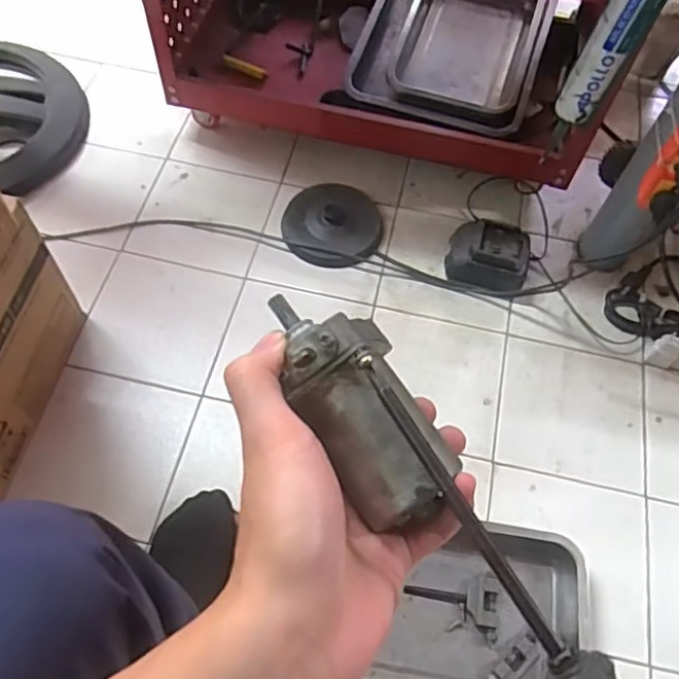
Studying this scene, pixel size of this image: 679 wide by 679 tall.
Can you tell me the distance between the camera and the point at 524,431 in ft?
2.734

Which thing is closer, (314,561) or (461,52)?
(314,561)

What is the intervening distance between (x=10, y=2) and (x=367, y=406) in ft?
3.898

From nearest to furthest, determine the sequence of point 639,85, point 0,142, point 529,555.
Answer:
point 529,555 → point 0,142 → point 639,85

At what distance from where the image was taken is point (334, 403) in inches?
10.62

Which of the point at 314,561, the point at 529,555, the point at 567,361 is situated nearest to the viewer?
the point at 314,561

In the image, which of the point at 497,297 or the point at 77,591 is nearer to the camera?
the point at 77,591

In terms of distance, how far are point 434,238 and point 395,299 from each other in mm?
130

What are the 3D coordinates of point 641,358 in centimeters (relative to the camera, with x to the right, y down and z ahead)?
(42.9, 2.7, 88.6)

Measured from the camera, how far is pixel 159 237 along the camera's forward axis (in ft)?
3.159

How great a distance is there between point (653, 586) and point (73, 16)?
51.30 inches

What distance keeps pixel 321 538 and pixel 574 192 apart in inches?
36.64

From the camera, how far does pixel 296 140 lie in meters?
1.055

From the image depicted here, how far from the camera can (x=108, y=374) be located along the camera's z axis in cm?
85.6

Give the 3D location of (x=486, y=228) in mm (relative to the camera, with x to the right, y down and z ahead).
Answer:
(214, -161, 909)

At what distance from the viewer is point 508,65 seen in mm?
1008

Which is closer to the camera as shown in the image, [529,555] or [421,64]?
[529,555]

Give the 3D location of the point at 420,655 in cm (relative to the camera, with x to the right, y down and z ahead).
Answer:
(9.0, 35.4, 69.8)

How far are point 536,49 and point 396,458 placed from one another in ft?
3.005

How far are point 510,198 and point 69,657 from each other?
923mm

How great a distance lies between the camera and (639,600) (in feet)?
2.421

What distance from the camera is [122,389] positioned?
0.855 meters

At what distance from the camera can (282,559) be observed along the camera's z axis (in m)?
0.213
